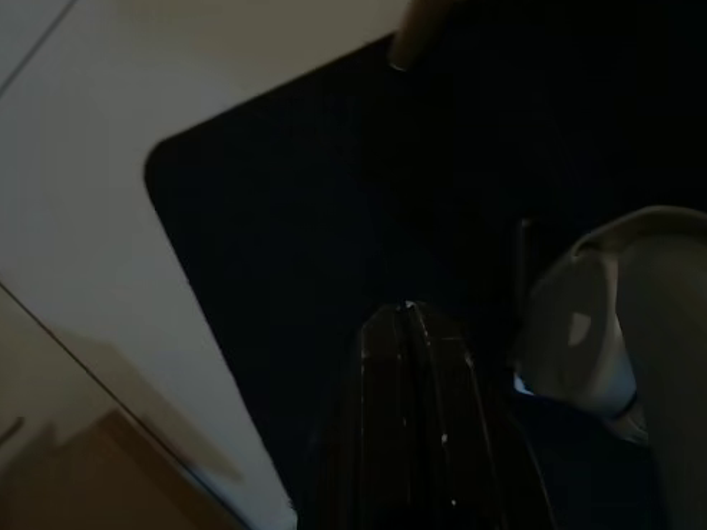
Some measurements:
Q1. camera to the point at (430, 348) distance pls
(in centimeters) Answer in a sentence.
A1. In camera coordinates, the point at (430, 348) has a depth of 8.2 cm.

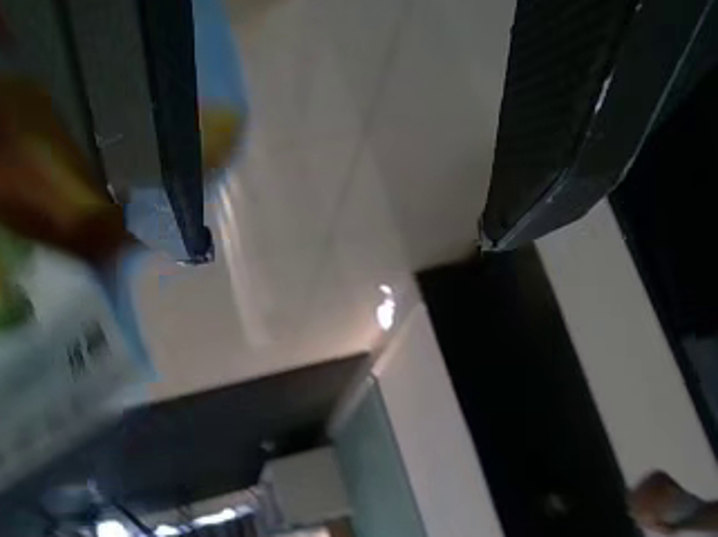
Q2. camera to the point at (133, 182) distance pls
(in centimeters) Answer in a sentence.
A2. In camera coordinates, the point at (133, 182) has a depth of 8.8 cm.

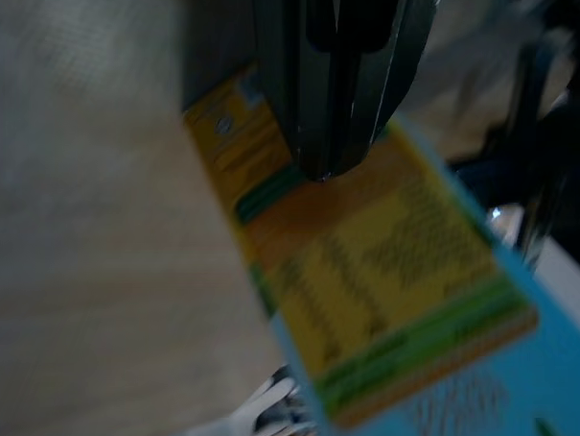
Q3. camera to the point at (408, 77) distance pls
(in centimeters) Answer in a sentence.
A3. In camera coordinates, the point at (408, 77) has a depth of 7.5 cm.

